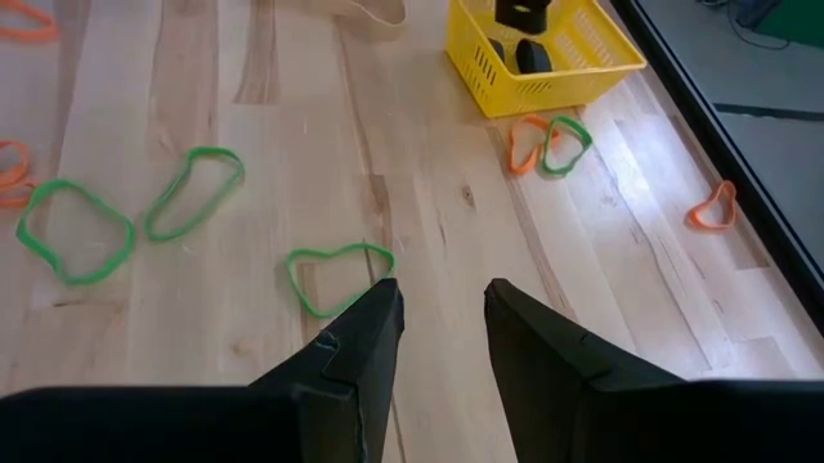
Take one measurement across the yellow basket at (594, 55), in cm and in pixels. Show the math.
Real size ≈ 16.7 cm
Opposite edges: (451, 58), (643, 58)
Size in pixels = 643 - 451 = 192 px
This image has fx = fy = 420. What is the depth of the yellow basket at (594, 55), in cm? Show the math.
Distance = focal length * real size / size in pixels = 420 * 16.7 / 192 = 36.5 cm
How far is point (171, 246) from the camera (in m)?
0.241
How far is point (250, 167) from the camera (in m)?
0.278
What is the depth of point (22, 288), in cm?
21.1
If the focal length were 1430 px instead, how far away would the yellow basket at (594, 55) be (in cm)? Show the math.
Distance = focal length * real size / size in pixels = 1430 * 16.7 / 192 = 124.4 cm
